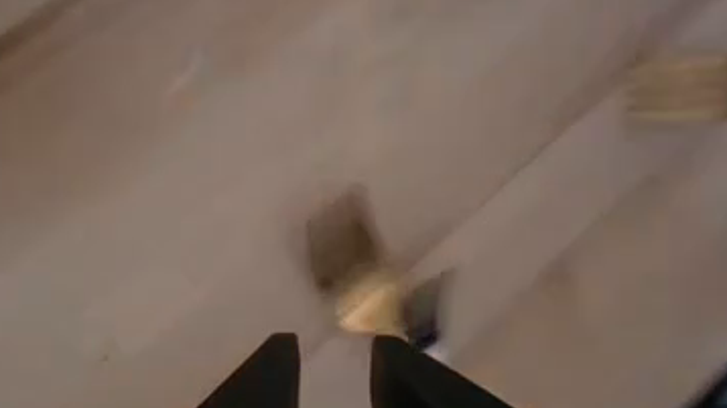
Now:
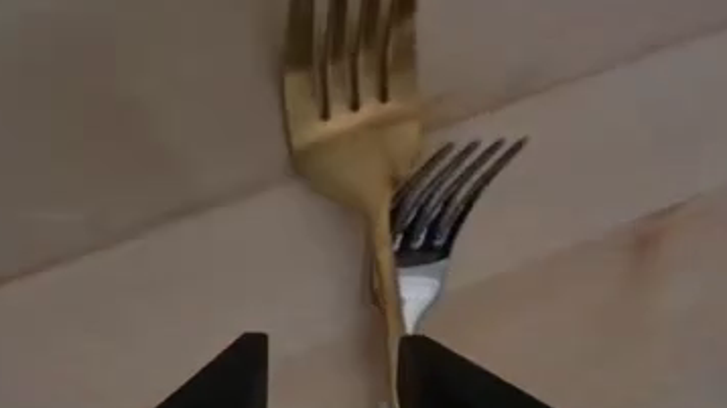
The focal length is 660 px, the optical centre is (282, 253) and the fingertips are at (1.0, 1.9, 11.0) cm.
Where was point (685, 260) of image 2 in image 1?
[592, 278]
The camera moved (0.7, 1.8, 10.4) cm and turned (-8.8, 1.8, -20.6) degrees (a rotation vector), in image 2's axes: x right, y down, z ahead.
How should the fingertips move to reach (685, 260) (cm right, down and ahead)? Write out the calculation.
Match in image 1: (592, 278)
Lens distortion: small
With the camera's turn undone = (592, 278) rotated by (8.8, -1.8, 20.6) degrees = (555, 281)
Disparity in x = 555 - 685 = -130 px
Pixels from centre = 555 - 282 = 273 px
Depth = (focal length × move right - pixels from centre × move ahead) / disparity = (660 × 0.7 - 273 × 10.4) / (-130) = (462 - 2839.2) / (-130) = -2377.2 / (-130) = 18.3 cm
Right of the camera = (x - centre x) × depth / focal length = (685 - 282) × 18.3 / 660 = 11.2 cm
Down from the camera = (y - centre y) × depth / focal length = (260 - 253) × 18.3 / 660 = 0.2 cm
From the fingertips = (right, down, depth) - fingertips = (11.2, 0.2, 18.3) - (1.0, 1.9, 11.0) = (10.2, -1.7, 7.3) cm
Between the fingers? no
